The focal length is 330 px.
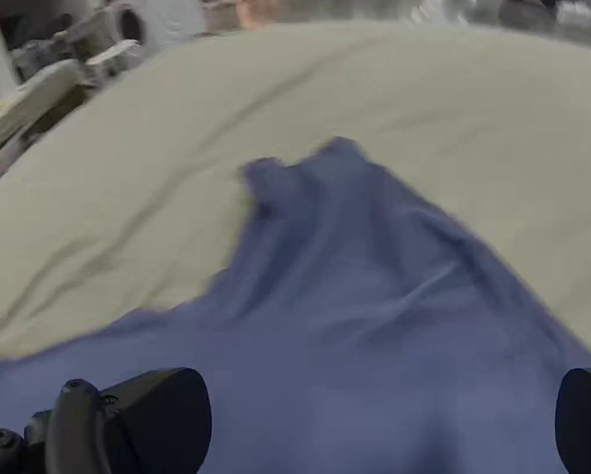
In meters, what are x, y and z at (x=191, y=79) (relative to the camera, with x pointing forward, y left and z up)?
(0.614, 0.224, 0.307)

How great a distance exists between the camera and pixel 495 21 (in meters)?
1.784

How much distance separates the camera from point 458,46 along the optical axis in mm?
454

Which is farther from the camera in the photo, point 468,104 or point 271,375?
point 468,104

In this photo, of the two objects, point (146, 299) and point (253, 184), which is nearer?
point (146, 299)

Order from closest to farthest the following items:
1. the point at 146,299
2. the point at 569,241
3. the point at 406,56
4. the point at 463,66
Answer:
the point at 569,241, the point at 146,299, the point at 463,66, the point at 406,56

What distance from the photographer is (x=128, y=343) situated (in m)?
0.237

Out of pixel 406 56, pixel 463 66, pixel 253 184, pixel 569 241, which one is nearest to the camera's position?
pixel 569 241

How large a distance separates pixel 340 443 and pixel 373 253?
12.7 cm

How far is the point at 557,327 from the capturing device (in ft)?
0.495

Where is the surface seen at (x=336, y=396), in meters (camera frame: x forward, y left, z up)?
(0.173, -0.019, -0.089)

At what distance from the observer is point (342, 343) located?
19.3cm

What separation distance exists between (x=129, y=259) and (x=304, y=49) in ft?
1.606

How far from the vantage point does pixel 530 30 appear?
1.596 metres

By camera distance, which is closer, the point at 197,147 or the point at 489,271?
the point at 489,271

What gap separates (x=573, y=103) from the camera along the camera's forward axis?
28.8 centimetres

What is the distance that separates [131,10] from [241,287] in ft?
9.215

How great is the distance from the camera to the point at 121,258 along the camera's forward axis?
305mm

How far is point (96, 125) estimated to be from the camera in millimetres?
616

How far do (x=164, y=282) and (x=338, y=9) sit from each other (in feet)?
10.573

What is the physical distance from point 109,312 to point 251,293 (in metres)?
0.138

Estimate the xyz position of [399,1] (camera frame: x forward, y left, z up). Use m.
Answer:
(2.521, -0.853, 2.226)

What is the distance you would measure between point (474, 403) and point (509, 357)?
33 mm
